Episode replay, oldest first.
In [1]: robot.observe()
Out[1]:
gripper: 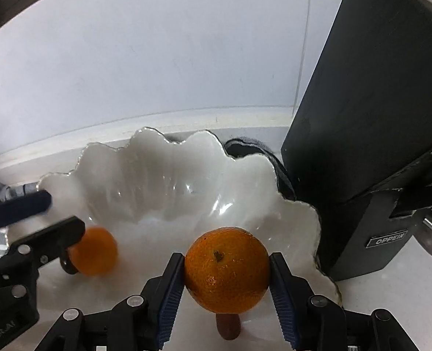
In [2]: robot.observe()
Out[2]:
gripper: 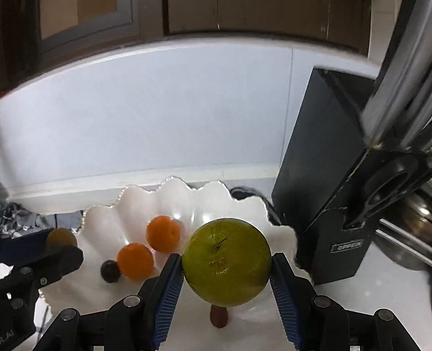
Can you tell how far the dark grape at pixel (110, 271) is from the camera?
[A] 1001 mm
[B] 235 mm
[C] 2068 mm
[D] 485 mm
B
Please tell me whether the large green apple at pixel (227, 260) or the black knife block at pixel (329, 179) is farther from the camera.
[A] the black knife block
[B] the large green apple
A
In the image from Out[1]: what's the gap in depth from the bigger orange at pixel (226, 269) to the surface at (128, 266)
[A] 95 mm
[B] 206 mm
A
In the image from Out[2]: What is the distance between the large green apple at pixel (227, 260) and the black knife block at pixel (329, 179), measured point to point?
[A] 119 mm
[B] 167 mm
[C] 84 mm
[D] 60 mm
A
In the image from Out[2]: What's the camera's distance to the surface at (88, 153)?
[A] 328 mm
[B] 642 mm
A
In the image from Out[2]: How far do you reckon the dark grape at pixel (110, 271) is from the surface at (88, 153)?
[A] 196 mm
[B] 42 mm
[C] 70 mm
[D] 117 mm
A
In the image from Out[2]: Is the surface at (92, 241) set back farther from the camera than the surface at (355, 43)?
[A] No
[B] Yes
A
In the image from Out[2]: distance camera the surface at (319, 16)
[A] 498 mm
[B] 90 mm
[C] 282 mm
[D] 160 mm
C
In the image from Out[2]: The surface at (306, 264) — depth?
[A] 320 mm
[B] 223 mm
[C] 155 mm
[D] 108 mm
B
